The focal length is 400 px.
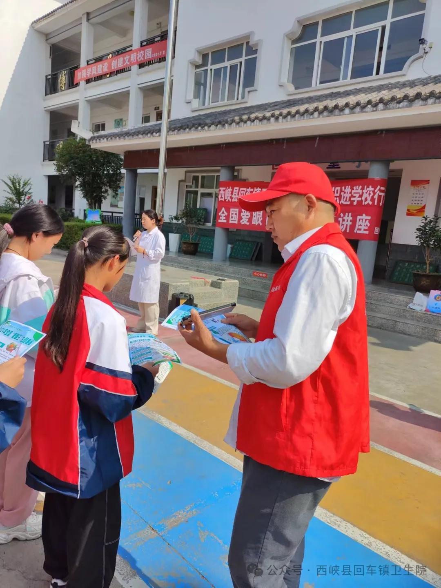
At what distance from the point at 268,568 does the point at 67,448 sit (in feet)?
2.45

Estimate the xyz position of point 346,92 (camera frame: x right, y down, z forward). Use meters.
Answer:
(2.72, -4.34, 8.65)

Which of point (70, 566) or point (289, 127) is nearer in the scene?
point (70, 566)

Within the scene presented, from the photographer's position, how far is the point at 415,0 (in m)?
8.10

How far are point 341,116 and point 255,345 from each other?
23.6 ft

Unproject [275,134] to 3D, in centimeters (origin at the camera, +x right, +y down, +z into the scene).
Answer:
(119, -350, 879)

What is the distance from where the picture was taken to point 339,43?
9273 mm

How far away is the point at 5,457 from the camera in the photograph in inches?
74.9

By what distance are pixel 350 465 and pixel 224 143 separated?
9.86 m

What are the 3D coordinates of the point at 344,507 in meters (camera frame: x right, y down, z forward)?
(0.73, 1.26, 2.37)

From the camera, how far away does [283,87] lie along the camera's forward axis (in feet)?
33.2

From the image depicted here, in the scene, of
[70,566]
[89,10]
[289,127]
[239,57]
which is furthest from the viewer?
[89,10]

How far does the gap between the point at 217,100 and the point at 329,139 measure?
5119 millimetres

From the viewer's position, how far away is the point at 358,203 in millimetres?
8000

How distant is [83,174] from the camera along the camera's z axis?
1481 cm

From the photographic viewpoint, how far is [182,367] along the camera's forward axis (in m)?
4.47

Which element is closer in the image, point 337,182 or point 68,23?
point 337,182

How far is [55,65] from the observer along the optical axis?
846 inches

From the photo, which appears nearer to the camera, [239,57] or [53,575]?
[53,575]

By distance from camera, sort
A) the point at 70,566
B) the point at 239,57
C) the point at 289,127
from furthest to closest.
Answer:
the point at 239,57 → the point at 289,127 → the point at 70,566

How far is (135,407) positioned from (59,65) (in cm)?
2524

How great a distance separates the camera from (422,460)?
2.97 meters

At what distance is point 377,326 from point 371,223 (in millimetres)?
2110
